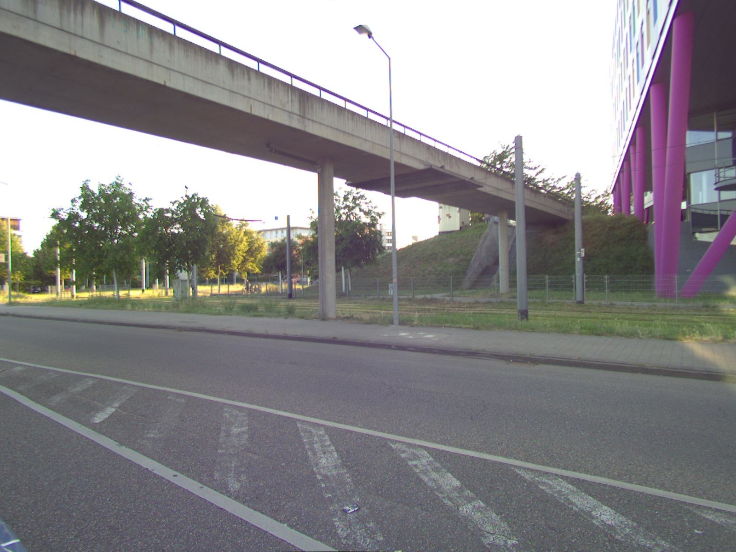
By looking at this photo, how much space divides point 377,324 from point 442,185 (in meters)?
10.4

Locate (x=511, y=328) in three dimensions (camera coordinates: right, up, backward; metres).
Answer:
(3.91, -1.40, -12.89)

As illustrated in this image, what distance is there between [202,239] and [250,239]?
37.7m

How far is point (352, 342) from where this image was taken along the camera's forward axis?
1138 cm

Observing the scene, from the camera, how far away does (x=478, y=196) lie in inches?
1031

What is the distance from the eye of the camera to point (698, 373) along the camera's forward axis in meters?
7.64

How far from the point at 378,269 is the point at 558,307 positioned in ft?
79.2

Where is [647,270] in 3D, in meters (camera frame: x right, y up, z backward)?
(18.29, 0.37, -31.45)

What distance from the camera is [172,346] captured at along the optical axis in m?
11.0

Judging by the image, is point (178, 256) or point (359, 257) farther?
point (359, 257)

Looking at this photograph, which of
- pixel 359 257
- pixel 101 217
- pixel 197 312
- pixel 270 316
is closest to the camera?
pixel 270 316

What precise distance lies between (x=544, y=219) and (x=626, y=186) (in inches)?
489

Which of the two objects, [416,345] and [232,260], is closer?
[416,345]

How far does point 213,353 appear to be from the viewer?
9882 mm

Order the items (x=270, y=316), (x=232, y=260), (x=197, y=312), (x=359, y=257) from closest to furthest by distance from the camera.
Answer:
(x=270, y=316)
(x=197, y=312)
(x=359, y=257)
(x=232, y=260)

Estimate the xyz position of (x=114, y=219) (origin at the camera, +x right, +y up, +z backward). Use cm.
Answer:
(-1499, 324, -2620)

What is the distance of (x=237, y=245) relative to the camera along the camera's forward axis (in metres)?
53.5

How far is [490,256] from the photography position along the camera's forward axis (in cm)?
4311

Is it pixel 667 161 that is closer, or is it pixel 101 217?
pixel 667 161

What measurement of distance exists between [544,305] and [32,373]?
21154mm

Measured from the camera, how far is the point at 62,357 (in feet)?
29.7

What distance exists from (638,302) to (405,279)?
20914 millimetres

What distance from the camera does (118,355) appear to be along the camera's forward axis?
937cm
